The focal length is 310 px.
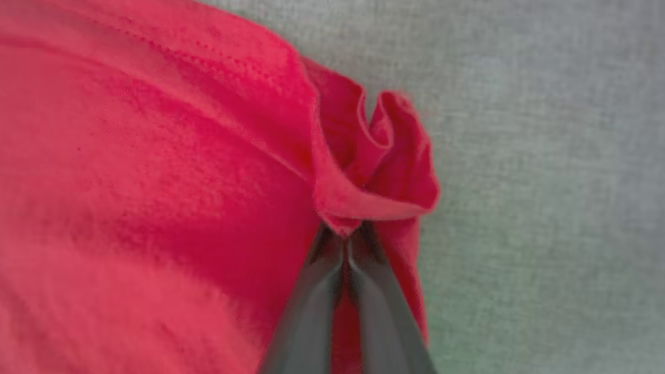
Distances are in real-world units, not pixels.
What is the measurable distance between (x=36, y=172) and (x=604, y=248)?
0.653 feet

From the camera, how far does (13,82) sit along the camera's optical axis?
10.0cm

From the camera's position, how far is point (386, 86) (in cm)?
10.0

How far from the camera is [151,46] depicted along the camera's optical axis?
0.099 m

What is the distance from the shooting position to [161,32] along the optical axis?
0.321ft

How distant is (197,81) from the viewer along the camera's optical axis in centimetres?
9.9

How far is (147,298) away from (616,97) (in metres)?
0.173

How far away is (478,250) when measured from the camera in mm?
104

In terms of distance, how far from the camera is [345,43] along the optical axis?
100mm

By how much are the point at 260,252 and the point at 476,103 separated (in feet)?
0.283

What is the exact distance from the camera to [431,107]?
0.100m

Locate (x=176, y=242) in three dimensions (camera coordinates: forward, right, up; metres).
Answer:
(0.101, -0.052, -0.018)

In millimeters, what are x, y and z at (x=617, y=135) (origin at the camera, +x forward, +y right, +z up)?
(101, 99, 18)

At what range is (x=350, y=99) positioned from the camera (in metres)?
0.098

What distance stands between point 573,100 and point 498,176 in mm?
36

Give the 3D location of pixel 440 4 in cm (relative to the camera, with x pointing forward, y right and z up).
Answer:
(9.9, 3.5, 5.9)

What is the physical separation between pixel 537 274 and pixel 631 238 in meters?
0.037
